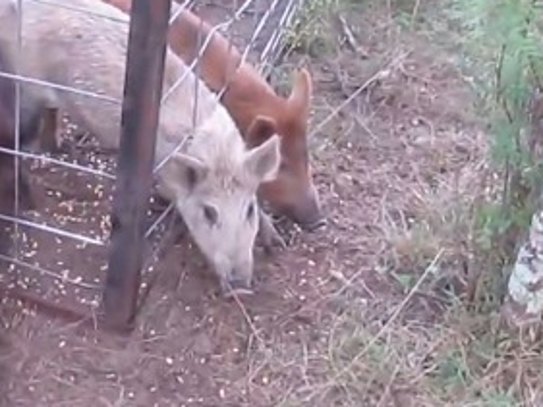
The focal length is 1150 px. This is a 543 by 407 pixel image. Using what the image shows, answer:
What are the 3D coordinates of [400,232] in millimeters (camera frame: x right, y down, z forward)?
(410, 92, 3678)

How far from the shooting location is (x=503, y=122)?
3.06 metres

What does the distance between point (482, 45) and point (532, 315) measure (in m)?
0.76

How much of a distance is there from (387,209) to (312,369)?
0.83 m

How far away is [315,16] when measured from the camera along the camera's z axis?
15.4 feet

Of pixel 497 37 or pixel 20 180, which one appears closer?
pixel 497 37

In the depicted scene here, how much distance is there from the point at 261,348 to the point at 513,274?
0.72 m

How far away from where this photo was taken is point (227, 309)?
11.1 feet

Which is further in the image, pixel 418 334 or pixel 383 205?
pixel 383 205

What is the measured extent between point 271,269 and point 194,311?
0.33 meters

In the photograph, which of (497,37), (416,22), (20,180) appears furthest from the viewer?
(416,22)

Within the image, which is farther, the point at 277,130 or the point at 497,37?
the point at 277,130

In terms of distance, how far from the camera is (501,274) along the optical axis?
126 inches

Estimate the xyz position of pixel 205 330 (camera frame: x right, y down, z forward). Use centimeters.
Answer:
(-19, 36, 330)

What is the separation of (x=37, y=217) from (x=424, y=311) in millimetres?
1250

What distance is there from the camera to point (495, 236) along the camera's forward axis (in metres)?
3.19

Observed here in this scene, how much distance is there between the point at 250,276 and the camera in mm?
3430

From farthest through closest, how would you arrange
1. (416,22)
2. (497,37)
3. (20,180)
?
(416,22) > (20,180) > (497,37)

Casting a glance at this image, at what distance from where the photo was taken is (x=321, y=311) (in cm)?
341

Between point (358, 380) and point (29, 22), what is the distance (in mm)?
1637

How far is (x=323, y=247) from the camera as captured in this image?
12.1 feet

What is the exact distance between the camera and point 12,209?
138 inches

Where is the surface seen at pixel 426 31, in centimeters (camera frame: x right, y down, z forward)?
(64, -71, 478)
